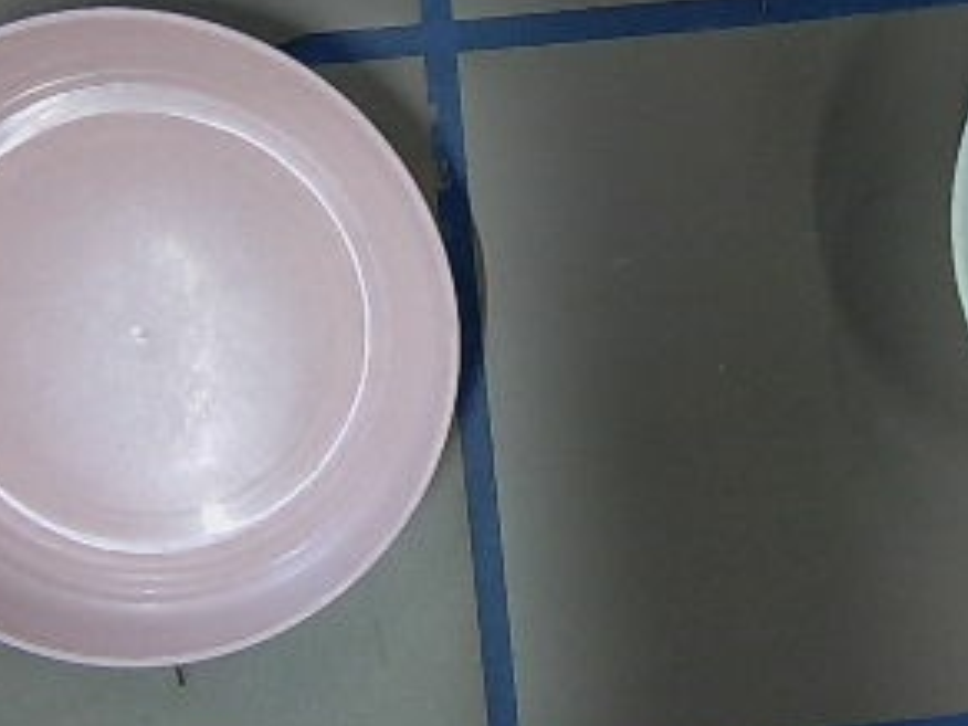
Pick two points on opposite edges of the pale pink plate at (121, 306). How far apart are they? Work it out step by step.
Physical size ≈ 20.5 cm
Opposite edges: (122, 11), (122, 664)
Apparent size = 664 - 11 = 653 px
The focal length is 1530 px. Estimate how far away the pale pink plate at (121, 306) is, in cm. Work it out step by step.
Depth = focal length * physical size / apparent size = 1530 * 20.5 / 653 = 48.0 cm
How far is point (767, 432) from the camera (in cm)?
49.5
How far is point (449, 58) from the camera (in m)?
0.479
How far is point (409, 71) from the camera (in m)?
0.479
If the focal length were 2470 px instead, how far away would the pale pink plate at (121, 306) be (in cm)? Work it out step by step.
Depth = focal length * physical size / apparent size = 2470 * 20.5 / 653 = 77.5 cm
